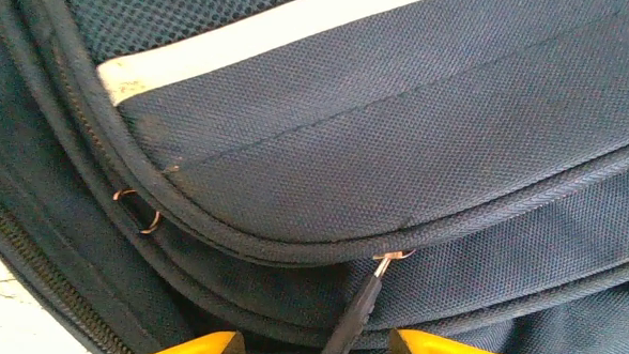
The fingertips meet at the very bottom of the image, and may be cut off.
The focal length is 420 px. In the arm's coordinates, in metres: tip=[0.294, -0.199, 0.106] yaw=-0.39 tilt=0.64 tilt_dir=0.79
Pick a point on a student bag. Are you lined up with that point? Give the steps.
Student bag: pixel (392, 133)
Where the gripper would land if it went straight down: (304, 338)
Gap right in the image ≈ 0.015 m
Gap up in the image ≈ 0.048 m
Image right, in the arm's axes = (cos(yaw), sin(yaw)) = (cos(-0.39), sin(-0.39)) = (0.925, -0.380)
Image up, in the arm's axes = (-sin(yaw), cos(yaw)) = (0.380, 0.925)
Move = gap right · image right + gap up · image up = 0.015 · (0.925, -0.380) + 0.048 · (0.380, 0.925) = (0.032, 0.039) m
Target = tip + move = (0.294, -0.199) + (0.032, 0.039) = (0.326, -0.160) m
Length of the move = √(0.032² + 0.039²) = 0.050 m
Lined up (within 0.02 m)? 0.050 ≥ 0.02, so no
